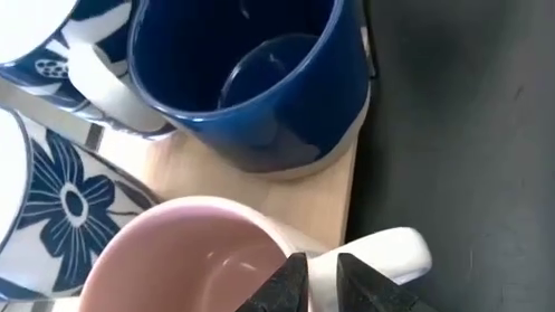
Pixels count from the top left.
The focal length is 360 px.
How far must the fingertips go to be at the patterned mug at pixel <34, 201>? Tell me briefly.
11.3cm away.
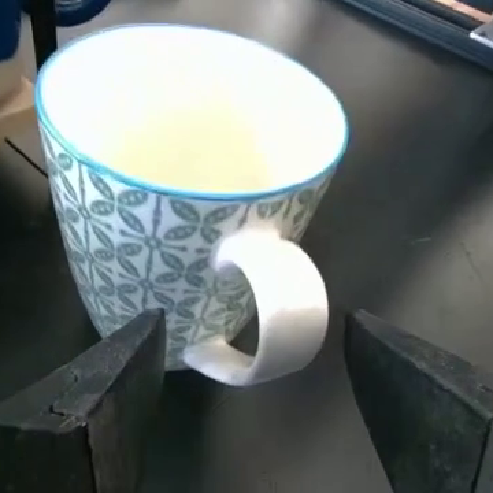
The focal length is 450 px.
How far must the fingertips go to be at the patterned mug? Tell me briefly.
2.5cm away.
